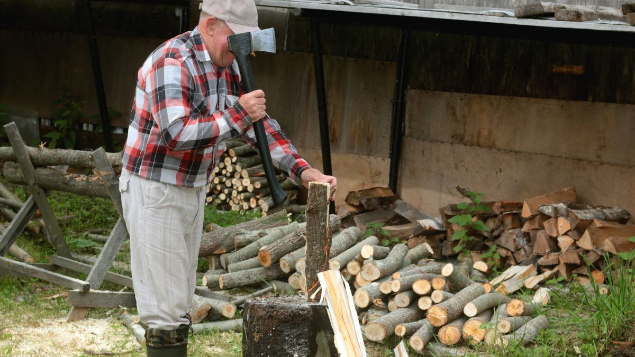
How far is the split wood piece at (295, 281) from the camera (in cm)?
591.0
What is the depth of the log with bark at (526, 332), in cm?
493.0
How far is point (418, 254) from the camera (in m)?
6.34
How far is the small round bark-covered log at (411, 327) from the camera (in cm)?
509.0
